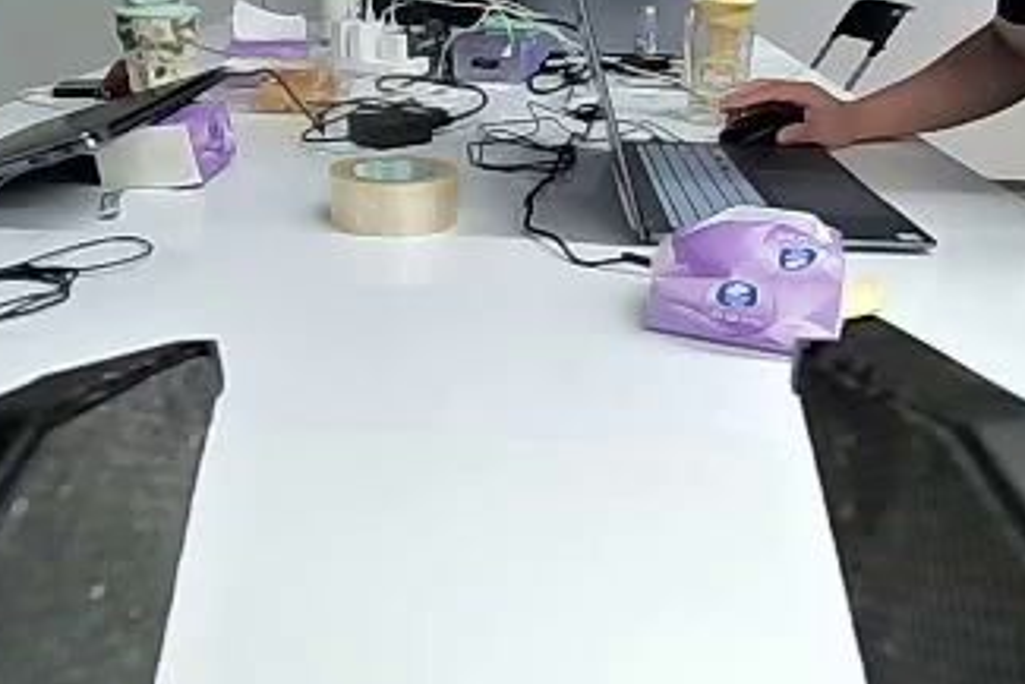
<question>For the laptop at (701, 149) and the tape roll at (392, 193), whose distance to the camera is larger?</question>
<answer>laptop</answer>
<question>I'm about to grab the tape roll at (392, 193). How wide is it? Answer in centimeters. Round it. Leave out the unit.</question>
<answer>10</answer>
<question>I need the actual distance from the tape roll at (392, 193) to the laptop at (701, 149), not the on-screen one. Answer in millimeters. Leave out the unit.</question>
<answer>384</answer>
